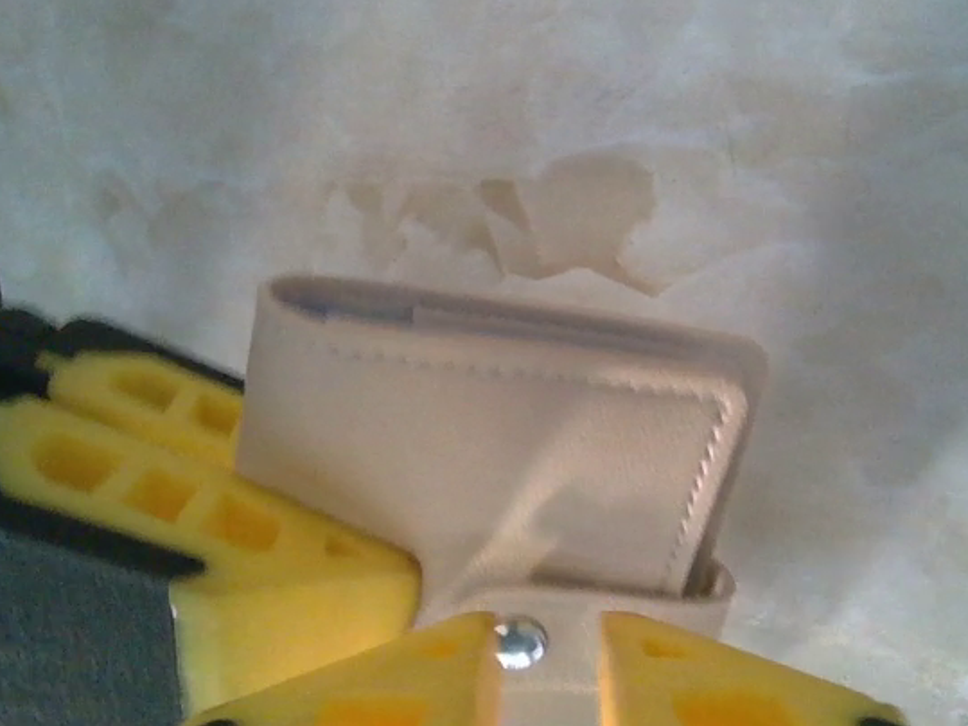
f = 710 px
I need the offset from my fingertips to the card holder near [491, 455] along my own left/right, up/down and forward/back axes. (Unit: centimetres) Answer in JSON. Count left and up and forward as positive.
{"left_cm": 0.8, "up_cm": 1.9, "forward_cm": 1.8}

